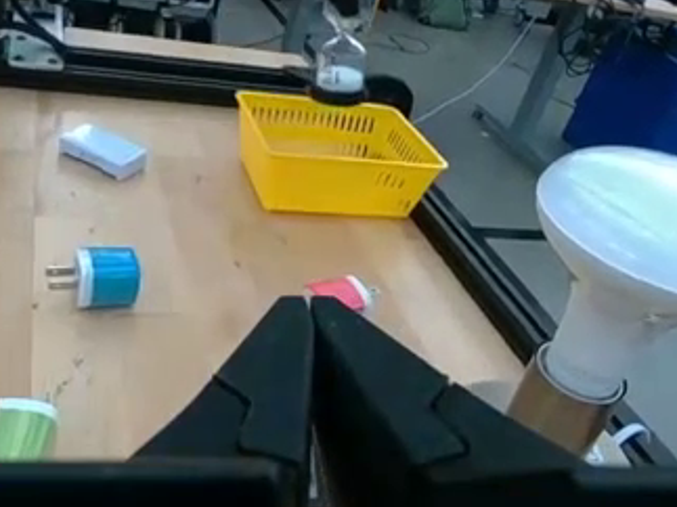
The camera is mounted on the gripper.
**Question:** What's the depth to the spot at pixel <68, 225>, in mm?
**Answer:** 440 mm

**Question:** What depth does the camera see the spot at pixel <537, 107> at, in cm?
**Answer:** 303.8 cm

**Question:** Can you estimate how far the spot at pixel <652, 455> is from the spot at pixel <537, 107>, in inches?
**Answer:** 111.3 in

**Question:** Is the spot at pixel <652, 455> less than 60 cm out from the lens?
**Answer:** Yes

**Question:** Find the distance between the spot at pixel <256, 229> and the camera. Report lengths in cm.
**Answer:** 50.2 cm

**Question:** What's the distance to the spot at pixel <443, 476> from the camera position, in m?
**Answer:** 0.058 m

